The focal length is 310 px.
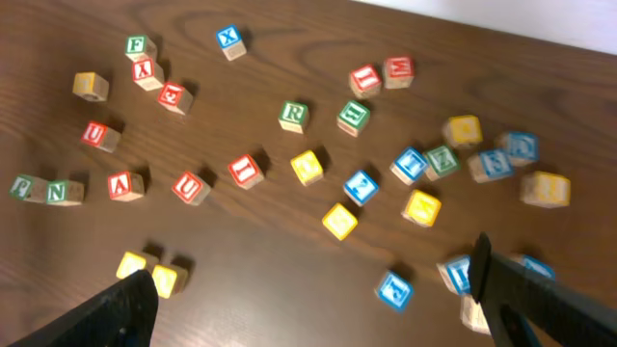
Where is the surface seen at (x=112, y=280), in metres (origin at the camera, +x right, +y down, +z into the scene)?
(-0.254, 0.143, 0.408)

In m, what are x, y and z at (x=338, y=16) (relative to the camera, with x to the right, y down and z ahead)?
(0.049, -0.227, 0.456)

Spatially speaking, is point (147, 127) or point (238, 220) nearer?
point (238, 220)

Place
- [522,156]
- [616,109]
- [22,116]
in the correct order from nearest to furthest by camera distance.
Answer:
[522,156] → [616,109] → [22,116]

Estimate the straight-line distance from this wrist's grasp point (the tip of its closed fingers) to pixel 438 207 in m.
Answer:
0.303

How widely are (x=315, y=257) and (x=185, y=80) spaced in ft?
1.030

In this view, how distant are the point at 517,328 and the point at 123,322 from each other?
10.1 cm

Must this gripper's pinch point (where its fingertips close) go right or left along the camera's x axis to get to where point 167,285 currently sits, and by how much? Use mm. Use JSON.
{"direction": "left", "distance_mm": 164}

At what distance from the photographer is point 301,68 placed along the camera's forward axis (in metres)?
0.444

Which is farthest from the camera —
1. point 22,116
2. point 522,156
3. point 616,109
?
point 22,116

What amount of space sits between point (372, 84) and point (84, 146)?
0.418 m

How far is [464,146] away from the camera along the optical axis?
15.21 inches

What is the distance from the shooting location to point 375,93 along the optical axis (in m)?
0.422

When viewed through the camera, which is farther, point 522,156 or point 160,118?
point 160,118

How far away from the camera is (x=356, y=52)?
17.36 inches

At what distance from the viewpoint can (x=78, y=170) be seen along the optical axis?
17.54 inches

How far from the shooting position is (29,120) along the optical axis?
471 millimetres

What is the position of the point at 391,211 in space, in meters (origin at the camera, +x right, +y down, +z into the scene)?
(0.108, 0.049, 0.391)

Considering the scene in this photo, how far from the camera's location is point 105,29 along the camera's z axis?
491 millimetres

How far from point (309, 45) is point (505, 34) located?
0.270 meters

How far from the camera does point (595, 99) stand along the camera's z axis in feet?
1.302

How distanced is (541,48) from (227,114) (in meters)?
0.437

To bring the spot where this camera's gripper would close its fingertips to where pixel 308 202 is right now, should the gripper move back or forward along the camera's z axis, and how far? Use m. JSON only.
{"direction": "forward", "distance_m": 0.309}

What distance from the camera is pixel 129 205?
16.80 inches

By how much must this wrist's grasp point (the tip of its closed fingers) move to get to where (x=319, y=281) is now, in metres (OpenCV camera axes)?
(0.018, 0.100, 0.288)

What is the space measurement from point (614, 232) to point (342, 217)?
318 mm
